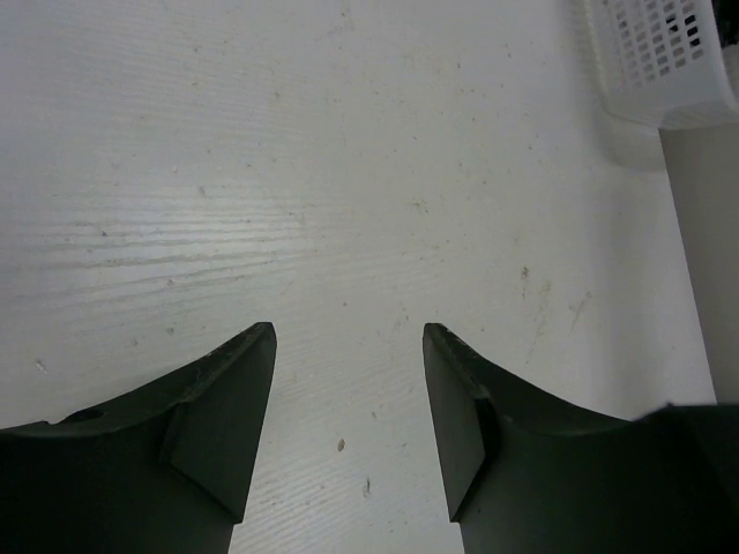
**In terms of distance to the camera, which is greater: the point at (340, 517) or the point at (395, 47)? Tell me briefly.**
The point at (395, 47) is farther.

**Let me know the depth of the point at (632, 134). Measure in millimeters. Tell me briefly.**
514 mm or so.

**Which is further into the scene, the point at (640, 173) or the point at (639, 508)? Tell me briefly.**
The point at (640, 173).

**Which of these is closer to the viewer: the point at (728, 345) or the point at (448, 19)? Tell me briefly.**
The point at (448, 19), by the look of it.

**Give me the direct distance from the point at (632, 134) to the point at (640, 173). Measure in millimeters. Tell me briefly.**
My estimate is 46 mm.

